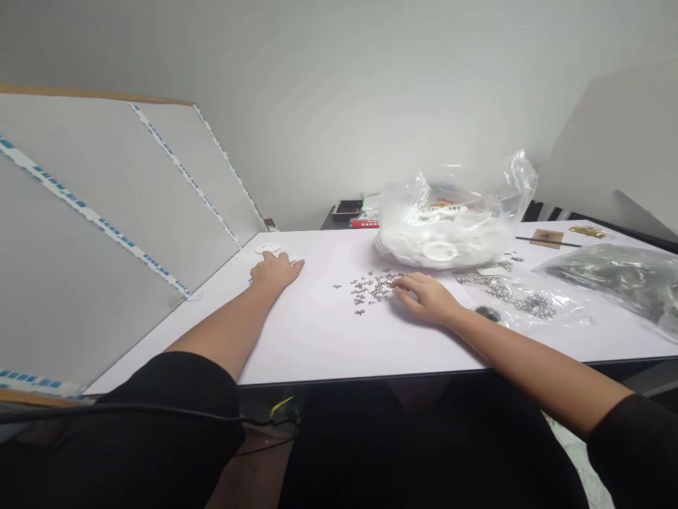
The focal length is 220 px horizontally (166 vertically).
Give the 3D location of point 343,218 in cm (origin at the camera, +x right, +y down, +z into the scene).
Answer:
(3.4, -24.3, 114.1)

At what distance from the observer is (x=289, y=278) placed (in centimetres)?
53.9

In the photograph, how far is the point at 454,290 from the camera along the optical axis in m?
0.430

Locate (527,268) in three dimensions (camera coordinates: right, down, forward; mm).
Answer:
(453, 44, 456)

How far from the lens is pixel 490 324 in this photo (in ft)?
0.957

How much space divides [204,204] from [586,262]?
90.2 cm

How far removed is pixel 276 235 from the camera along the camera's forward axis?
83.0 cm

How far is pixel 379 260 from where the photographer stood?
57.5 centimetres

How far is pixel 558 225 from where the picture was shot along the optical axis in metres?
0.642

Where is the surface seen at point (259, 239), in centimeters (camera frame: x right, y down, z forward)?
(-25.0, -6.4, 80.4)

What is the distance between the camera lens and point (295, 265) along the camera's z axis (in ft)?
1.900

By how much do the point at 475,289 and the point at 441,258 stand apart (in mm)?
115

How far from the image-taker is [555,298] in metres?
0.315

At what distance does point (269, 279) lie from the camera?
0.508 m

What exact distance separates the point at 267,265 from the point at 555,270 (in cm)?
65.6

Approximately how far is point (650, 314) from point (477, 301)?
0.978 ft

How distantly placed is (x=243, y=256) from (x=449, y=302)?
1.933 feet
